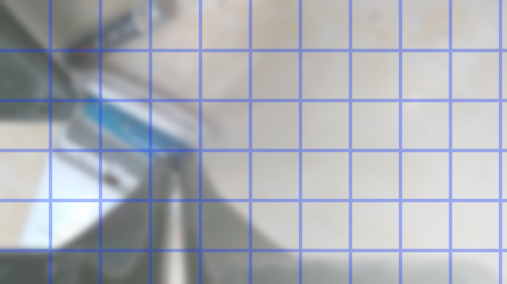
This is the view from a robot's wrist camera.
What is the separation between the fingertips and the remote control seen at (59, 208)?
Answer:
0.055 m
